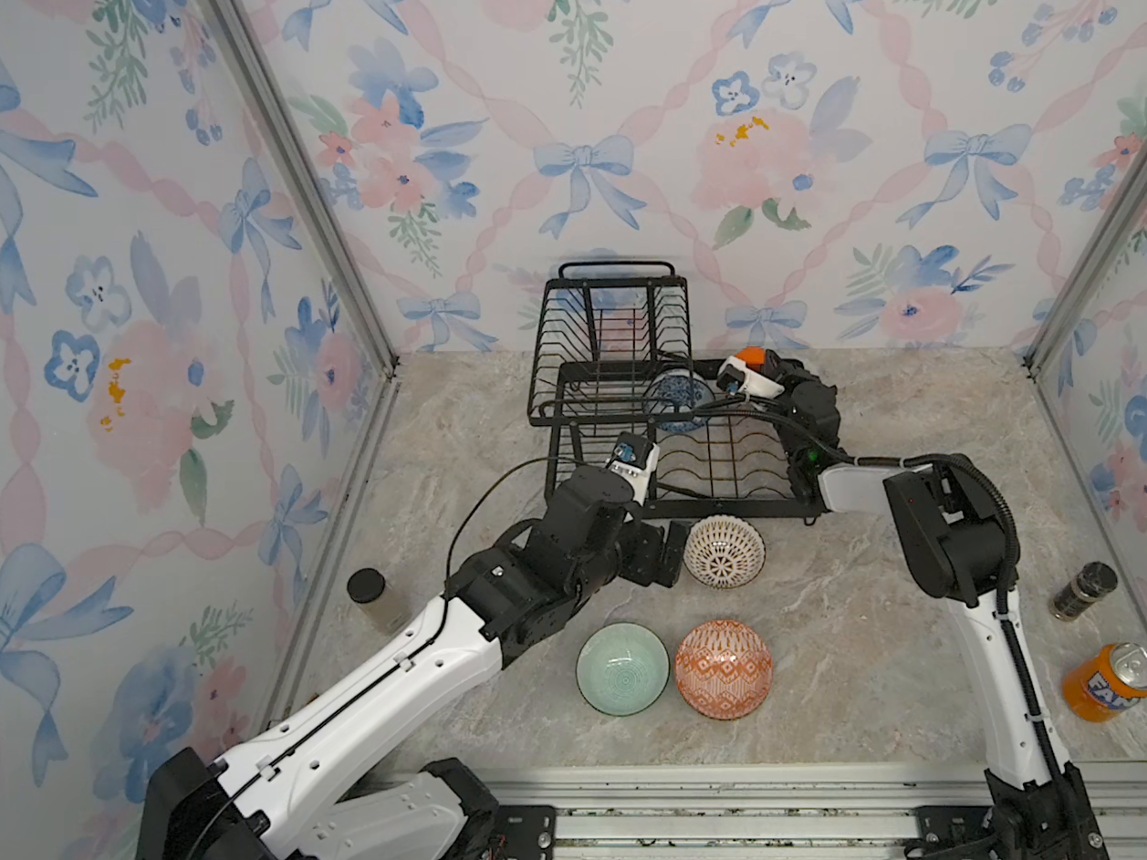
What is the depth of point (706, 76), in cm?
89.7
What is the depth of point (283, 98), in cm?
90.1
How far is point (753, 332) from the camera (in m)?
1.236
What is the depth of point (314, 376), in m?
1.040
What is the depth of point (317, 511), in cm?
104.6
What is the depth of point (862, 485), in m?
0.788
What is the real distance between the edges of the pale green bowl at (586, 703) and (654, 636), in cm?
11.3
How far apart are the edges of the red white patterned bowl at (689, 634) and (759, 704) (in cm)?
11.5
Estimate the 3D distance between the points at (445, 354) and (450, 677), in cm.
85.8
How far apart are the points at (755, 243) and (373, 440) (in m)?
0.712
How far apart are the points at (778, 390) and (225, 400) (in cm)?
70.9
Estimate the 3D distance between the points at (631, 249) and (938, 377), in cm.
58.8
